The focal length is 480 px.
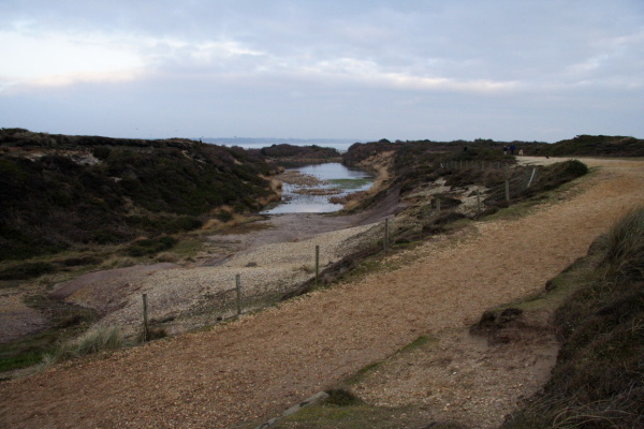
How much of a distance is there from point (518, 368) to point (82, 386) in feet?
24.5

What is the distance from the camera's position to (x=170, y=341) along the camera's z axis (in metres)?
10.7

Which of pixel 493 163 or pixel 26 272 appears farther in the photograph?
pixel 493 163

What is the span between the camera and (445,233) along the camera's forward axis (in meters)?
16.6

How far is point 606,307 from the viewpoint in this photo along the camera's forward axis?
5.79m

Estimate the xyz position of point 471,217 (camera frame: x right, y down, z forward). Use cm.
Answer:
(602, 11, 1928)

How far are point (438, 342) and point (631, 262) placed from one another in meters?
3.12

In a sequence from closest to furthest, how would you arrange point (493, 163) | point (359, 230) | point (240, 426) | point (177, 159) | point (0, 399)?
point (240, 426)
point (0, 399)
point (359, 230)
point (493, 163)
point (177, 159)

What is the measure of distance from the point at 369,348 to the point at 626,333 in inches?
180

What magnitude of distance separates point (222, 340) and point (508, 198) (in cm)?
1477

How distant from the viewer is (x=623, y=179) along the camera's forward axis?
69.8 feet

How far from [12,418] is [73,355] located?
273 centimetres

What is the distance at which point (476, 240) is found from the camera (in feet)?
50.3

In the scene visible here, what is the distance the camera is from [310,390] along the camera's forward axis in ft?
24.0

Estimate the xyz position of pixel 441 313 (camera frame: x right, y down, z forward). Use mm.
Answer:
(2470, 2049, 9891)

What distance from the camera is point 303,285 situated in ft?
47.6

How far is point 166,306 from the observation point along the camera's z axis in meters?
16.7

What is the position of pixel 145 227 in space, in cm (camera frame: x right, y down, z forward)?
(-1262, 96, 3425)

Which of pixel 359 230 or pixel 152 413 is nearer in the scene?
pixel 152 413

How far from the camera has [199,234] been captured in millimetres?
33875

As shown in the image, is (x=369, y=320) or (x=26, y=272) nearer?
(x=369, y=320)

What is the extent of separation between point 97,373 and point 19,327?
863 cm

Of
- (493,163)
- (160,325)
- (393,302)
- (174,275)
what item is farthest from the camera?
(493,163)
